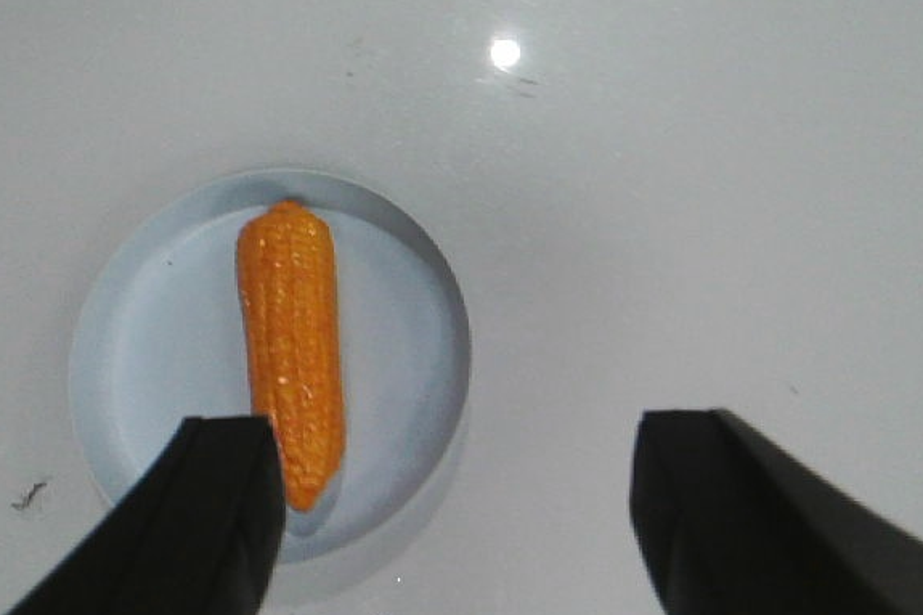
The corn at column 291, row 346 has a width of 3.9 centimetres.
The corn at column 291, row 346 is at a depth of 34.0 centimetres.
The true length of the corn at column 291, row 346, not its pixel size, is 13.9 centimetres.
